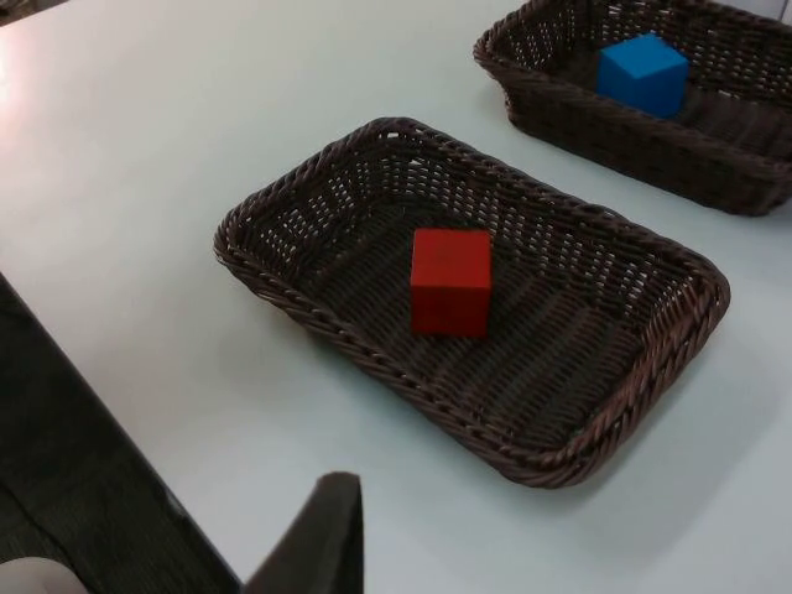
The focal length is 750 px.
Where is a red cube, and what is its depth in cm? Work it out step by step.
Position in the image: (452, 275)
Opposite edges: (451, 230), (451, 334)
Size in the image = 334 - 230 = 104 px
Actual size: about 6.8 cm
Distance = focal length * actual size / size in the image = 750 * 6.8 / 104 = 49.0 cm
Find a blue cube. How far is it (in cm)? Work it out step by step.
Position in the image: (641, 73)
Opposite edges: (601, 54), (685, 87)
Size in the image = sqrt((685 - 601)^2 + (87 - 54)^2) = 90 px
Actual size: about 7.2 cm
Distance = focal length * actual size / size in the image = 750 * 7.2 / 90 = 60.0 cm
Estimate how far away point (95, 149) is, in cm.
67.9
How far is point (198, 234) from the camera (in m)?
0.596
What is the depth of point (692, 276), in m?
0.455
